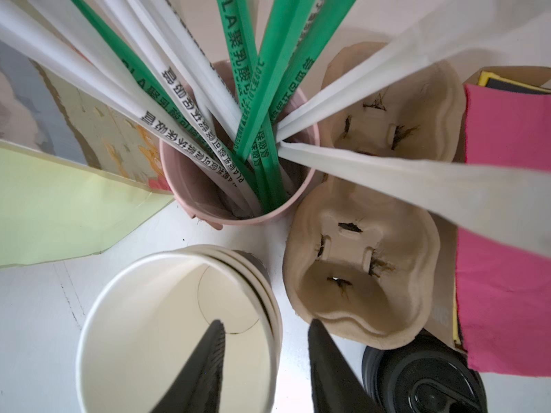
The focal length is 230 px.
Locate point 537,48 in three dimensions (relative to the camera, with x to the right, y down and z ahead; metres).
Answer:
(0.271, -0.155, 0.247)

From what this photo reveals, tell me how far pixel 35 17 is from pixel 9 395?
35.8 cm

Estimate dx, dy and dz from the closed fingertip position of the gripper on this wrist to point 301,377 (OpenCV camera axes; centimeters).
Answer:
(2.9, 10.7, 13.5)

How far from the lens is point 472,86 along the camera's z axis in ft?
0.609

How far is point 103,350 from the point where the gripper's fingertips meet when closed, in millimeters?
78

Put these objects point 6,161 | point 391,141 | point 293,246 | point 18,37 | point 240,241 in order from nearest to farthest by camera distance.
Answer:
point 18,37, point 6,161, point 293,246, point 391,141, point 240,241

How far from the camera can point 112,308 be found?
10.7cm

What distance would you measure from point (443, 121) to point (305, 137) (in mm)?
120

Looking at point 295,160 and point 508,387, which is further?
point 508,387

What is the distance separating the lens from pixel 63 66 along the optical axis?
0.267ft

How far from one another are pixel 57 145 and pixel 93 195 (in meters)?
0.053

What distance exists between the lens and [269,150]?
6.20 inches

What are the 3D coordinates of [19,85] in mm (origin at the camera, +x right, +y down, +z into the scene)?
(-127, -56, 108)

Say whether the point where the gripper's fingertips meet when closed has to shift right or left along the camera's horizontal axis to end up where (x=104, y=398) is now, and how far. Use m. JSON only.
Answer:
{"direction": "left", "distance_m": 0.073}

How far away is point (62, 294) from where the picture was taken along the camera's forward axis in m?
0.246

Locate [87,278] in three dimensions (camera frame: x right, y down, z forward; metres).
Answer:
(-0.206, 0.073, 0.246)

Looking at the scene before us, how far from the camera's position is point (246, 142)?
0.150 metres

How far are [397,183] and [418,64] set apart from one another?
1.44 inches

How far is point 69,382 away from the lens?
0.782ft

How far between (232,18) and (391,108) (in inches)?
6.96

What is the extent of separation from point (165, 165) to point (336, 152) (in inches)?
3.72

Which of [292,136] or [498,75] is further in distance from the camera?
[498,75]

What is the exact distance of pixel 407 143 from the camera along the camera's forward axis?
20.5 cm

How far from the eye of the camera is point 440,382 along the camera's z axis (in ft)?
0.631

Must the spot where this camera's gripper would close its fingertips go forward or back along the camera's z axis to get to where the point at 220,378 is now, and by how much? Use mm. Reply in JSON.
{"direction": "back", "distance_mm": 28}

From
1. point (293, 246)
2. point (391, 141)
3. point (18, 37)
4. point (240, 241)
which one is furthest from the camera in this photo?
point (240, 241)

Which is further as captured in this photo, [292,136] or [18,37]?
[292,136]
